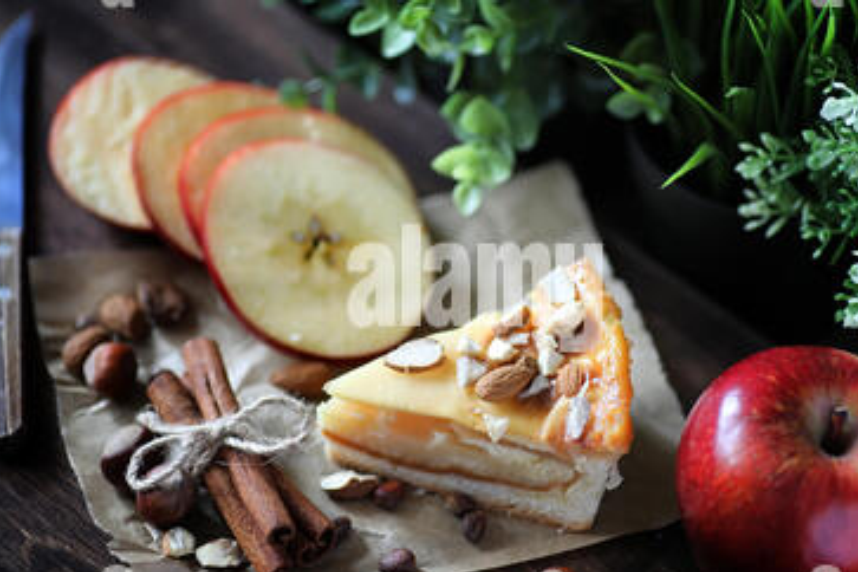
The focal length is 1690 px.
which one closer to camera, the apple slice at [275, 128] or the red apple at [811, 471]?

the red apple

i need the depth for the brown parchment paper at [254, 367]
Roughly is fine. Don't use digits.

five hundred forty-three millimetres

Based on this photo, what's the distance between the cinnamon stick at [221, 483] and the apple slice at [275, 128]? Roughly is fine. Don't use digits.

one hundred thirty-five millimetres

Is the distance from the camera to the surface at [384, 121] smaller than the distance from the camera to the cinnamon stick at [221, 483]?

no

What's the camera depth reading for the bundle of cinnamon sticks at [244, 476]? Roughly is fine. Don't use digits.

five hundred one millimetres

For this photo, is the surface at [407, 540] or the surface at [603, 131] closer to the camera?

the surface at [407, 540]

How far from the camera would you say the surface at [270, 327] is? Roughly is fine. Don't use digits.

five hundred forty millimetres

